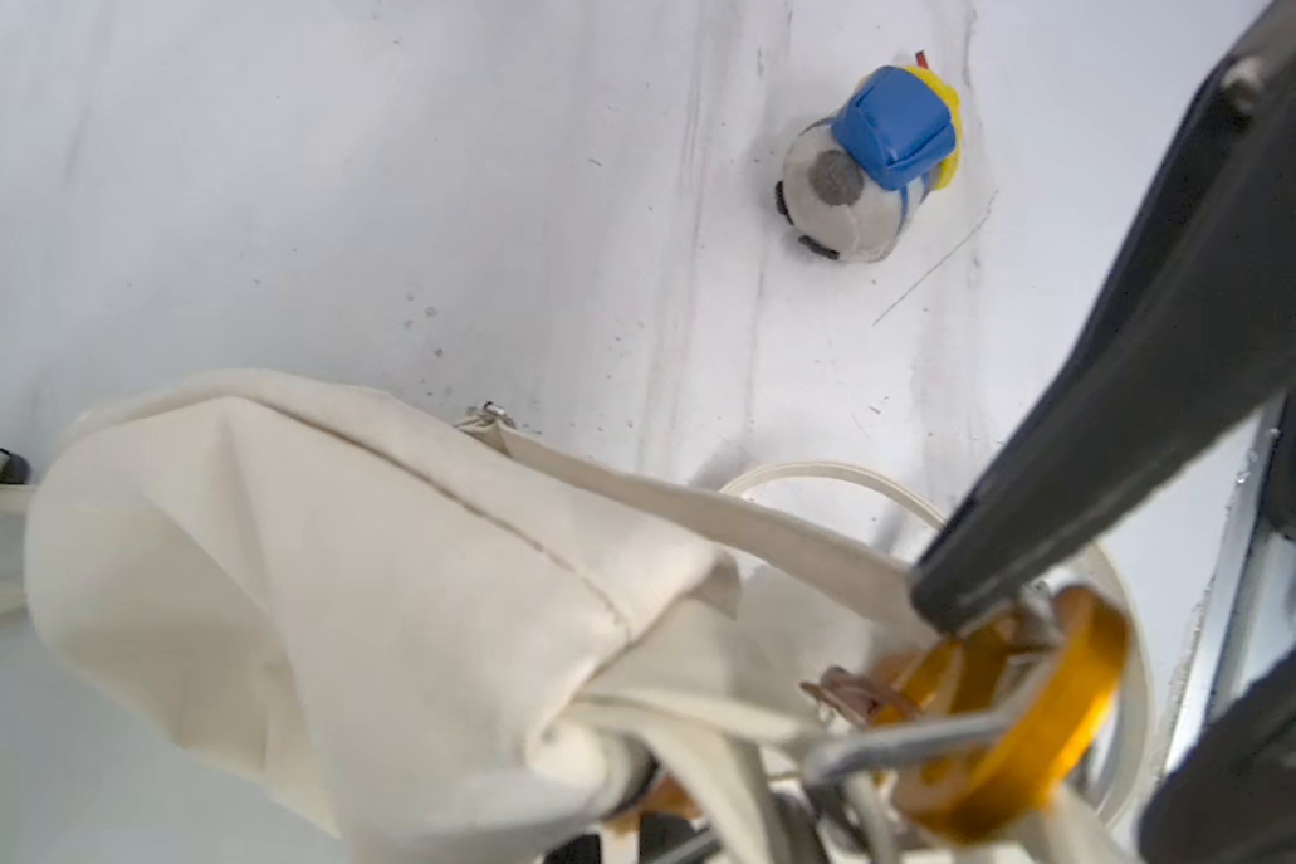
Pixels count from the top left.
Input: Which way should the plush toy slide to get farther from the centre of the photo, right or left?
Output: right
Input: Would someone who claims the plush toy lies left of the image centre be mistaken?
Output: yes
